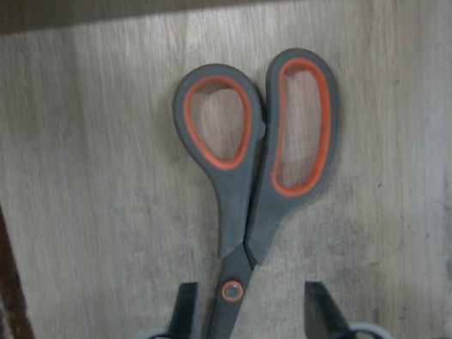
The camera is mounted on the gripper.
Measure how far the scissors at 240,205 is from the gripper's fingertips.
5.1 centimeters
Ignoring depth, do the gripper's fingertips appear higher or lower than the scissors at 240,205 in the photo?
lower
